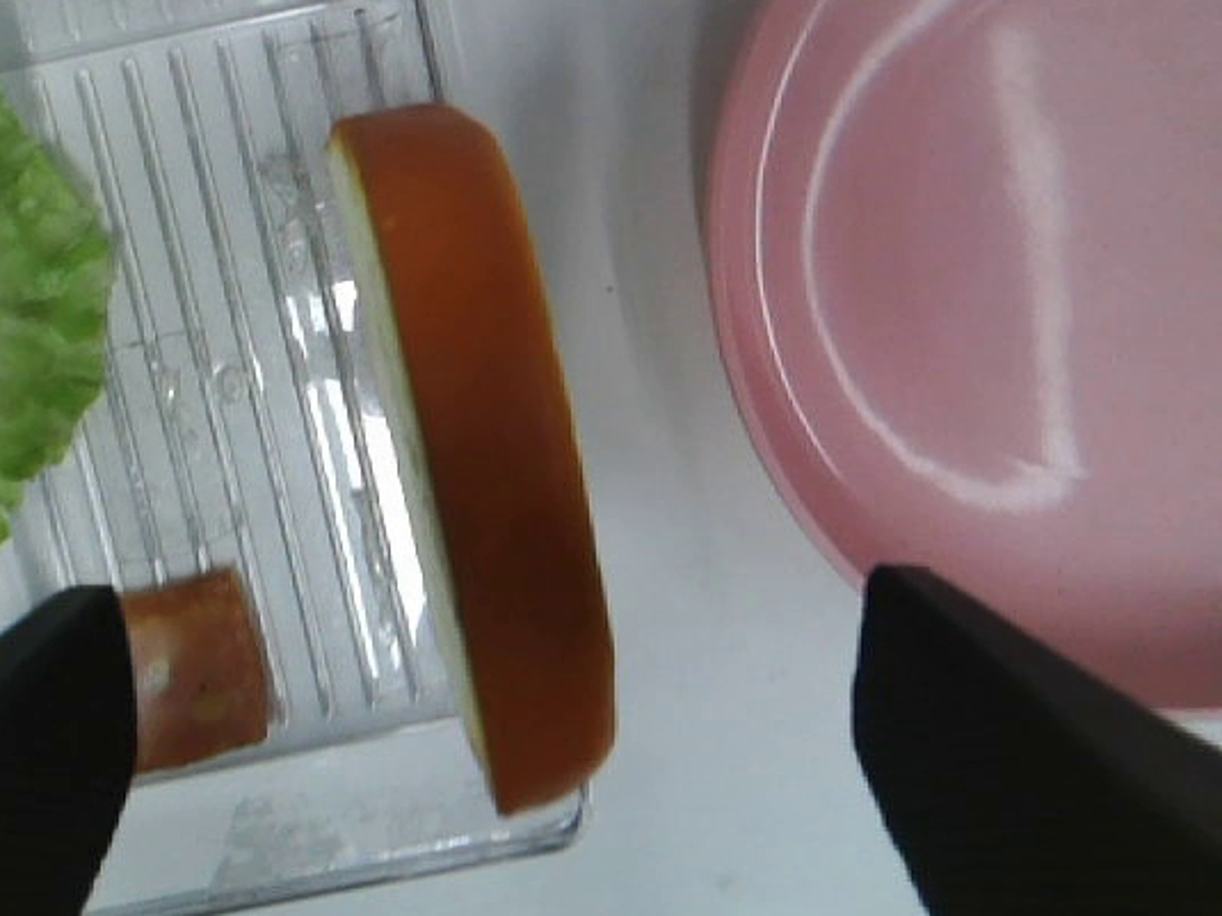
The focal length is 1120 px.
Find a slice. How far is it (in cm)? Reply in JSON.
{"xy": [453, 307], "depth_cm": 13.5}
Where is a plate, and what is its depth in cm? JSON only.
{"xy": [965, 193], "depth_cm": 25.9}
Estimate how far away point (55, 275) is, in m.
0.262
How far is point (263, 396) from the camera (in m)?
0.271
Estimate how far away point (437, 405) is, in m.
0.134
